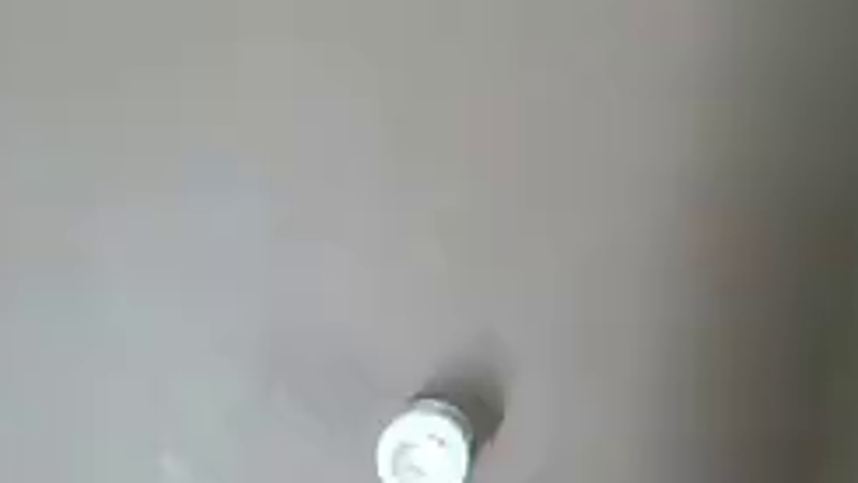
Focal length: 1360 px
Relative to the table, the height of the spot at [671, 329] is 0 mm.
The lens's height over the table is 529 mm.
